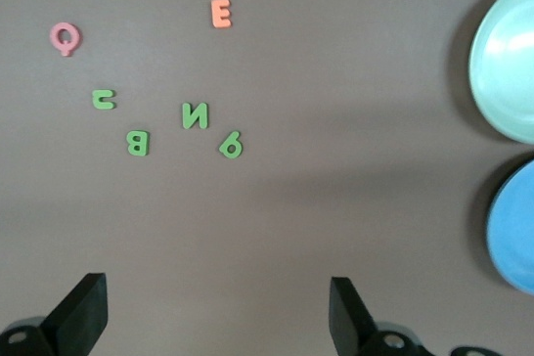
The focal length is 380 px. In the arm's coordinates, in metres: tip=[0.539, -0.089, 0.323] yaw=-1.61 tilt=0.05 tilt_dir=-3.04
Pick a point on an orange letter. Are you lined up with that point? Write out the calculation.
Orange letter: at (221, 15)
Where the gripper would land: (232, 165)
Gap right in the image ≈ -0.009 m
Gap up in the image ≈ 0.181 m
Image right, in the arm's axes = (cos(yaw), sin(yaw)) = (cos(-1.61), sin(-1.61)) = (-0.039, -0.999)
Image up, in the arm's axes = (-sin(yaw), cos(yaw)) = (0.999, -0.039)
Move = gap right * image right + gap up * image up = -0.009 * (-0.039, -0.999) + 0.181 * (0.999, -0.039) = (0.181, 0.002) m
New position = tip + move = (0.539, -0.089) + (0.181, 0.002) = (0.720, -0.087) m
Distance to move = sqrt(0.181^2 + 0.002^2) = 0.181 m
Lined up (within 0.02 m)? 0.181 >= 0.02, so no
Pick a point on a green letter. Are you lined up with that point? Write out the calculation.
Green letter: at (199, 113)
Where the gripper would land: (232, 165)
Gap right in the image ≈ -0.040 m
Gap up in the image ≈ 0.065 m
Image right, in the arm's axes = (cos(yaw), sin(yaw)) = (cos(-1.61), sin(-1.61)) = (-0.039, -0.999)
Image up, in the arm's axes = (-sin(yaw), cos(yaw)) = (0.999, -0.039)
Move = gap right * image right + gap up * image up = -0.040 * (-0.039, -0.999) + 0.065 * (0.999, -0.039) = (0.066, 0.037) m
New position = tip + move = (0.539, -0.089) + (0.066, 0.037) = (0.605, -0.052) m
Distance to move = sqrt(0.066^2 + 0.037^2) = 0.076 m
Lined up (within 0.02 m)? 0.076 >= 0.02, so no
